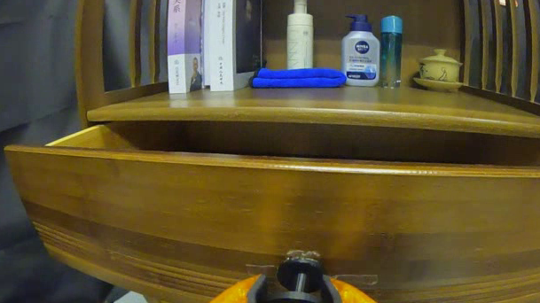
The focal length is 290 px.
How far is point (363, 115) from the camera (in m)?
0.23
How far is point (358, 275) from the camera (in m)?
0.16
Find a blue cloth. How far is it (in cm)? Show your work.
Position in the image: (305, 77)
Opposite edges: (254, 77), (345, 77)
Size in the image = 345 − 254 = 91 px
Actual size ≈ 13.1 cm
Depth = focal length × actual size ÷ size in the image = 290 × 13.1 ÷ 91 = 41.7 cm
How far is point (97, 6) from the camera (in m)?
0.23
